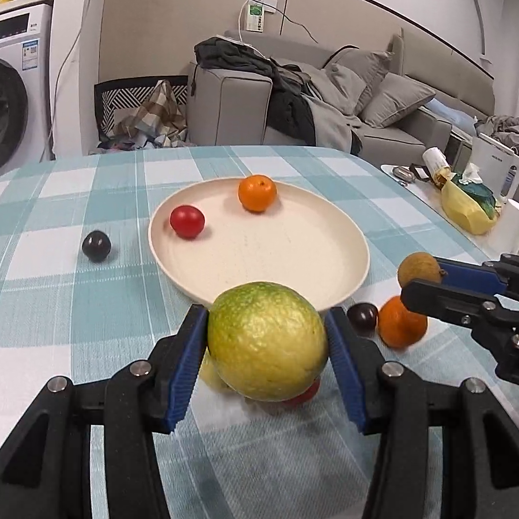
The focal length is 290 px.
[request] Tell me whether the plate at 307,246 needs to go down or up in the image to reach the large green-yellow fruit at 267,338.
[reply] down
[request] Relative to the photo, should the large green-yellow fruit at 267,338 be pushed down or up so it arrives at the yellow bag at 459,205?
[reply] up
[request] In relation to the yellow bag at 459,205, is the large green-yellow fruit at 267,338 right or left in the image?
[reply] left
[request] Is the yellow bag at 459,205 on the right-hand or left-hand side of the plate at 307,246 in this picture?
[reply] right
[request] would the yellow bag at 459,205 travel farther from the camera or closer to it on its way to the large green-yellow fruit at 267,338?
[reply] closer
[request] Is the width of the large green-yellow fruit at 267,338 over 2 centimetres?
[reply] yes
[request] How does the plate at 307,246 compare with the large green-yellow fruit at 267,338 in distance from the camera? Answer closer or farther.
[reply] farther
